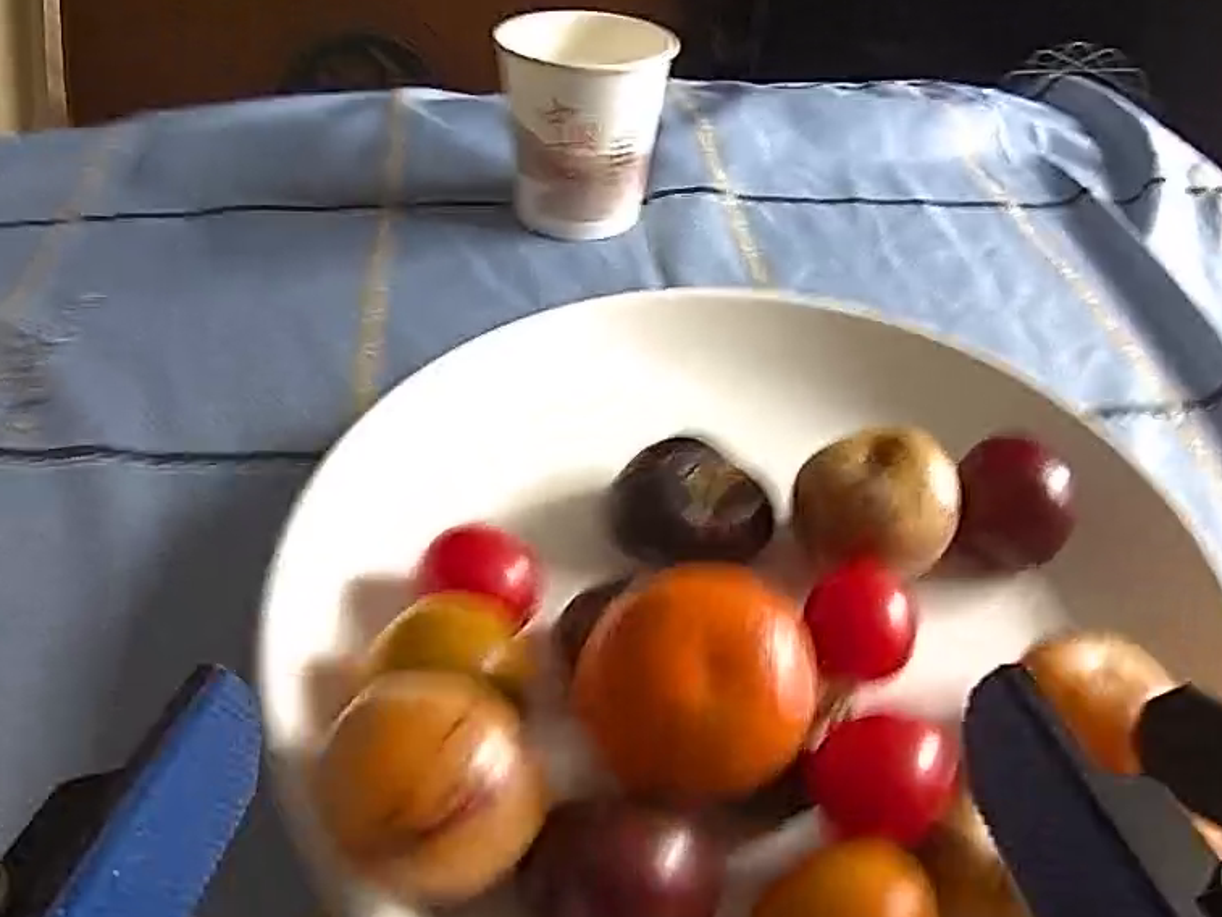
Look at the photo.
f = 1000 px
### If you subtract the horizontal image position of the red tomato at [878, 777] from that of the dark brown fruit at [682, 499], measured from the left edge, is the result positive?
No.

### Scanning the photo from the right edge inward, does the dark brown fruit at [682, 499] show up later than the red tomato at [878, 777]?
Yes.

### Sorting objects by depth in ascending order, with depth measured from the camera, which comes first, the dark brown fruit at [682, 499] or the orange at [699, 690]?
The orange.

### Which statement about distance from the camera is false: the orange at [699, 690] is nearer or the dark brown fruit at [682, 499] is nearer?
The dark brown fruit is nearer.

